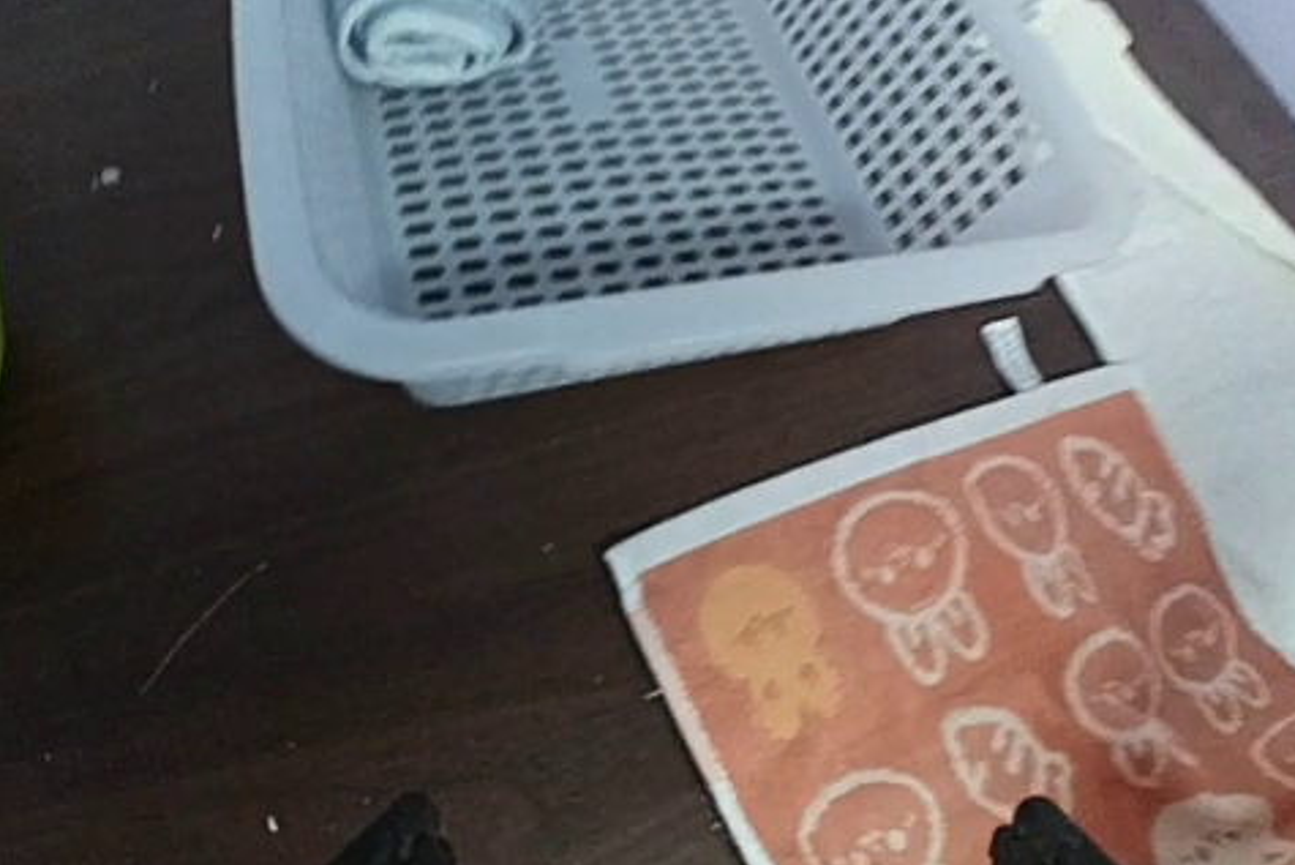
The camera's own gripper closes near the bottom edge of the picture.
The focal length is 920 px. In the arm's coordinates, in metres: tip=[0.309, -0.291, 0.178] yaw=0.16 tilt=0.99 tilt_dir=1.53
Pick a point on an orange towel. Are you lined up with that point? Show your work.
Orange towel: at (961, 618)
Spot straight below the gripper: (547, 849)
Error right in the picture ≈ 0.140 m
Error up in the picture ≈ 0.082 m
Picture right, in the arm's axes = (cos(yaw), sin(yaw)) = (cos(0.16), sin(0.16)) = (0.987, 0.159)
Picture up, in the arm's axes = (-sin(yaw), cos(yaw)) = (-0.159, 0.987)
Move = error right × picture right + error up × picture up = 0.140 × (0.987, 0.159) + 0.082 × (-0.159, 0.987) = (0.125, 0.103) m
New position = tip + move = (0.309, -0.291) + (0.125, 0.103) = (0.434, -0.188) m
Distance to move = √(0.125² + 0.103²) = 0.162 m
Lined up (within 0.02 m)? 0.162 ≥ 0.02, so no
